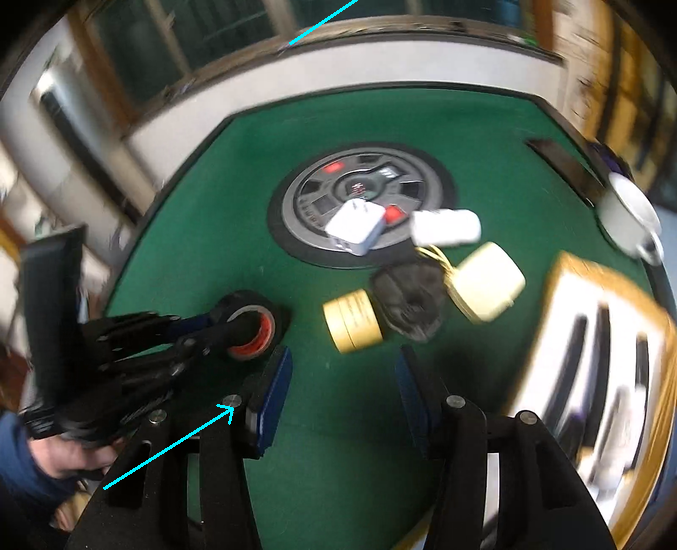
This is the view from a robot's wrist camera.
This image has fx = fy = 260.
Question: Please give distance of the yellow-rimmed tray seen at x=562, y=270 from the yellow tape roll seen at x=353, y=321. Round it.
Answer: Roughly 19 cm

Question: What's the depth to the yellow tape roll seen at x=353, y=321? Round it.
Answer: Roughly 18 cm

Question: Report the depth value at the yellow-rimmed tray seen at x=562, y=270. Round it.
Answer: Roughly 17 cm

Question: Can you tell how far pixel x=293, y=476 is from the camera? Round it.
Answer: Roughly 15 cm

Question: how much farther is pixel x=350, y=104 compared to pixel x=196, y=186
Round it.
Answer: Roughly 6 cm

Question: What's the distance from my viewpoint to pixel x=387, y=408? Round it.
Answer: Roughly 17 cm

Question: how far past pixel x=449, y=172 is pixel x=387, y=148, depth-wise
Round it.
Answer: Roughly 5 cm

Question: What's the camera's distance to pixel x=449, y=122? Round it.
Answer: Roughly 35 cm

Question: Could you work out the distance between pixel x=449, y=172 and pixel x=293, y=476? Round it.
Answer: Roughly 36 cm

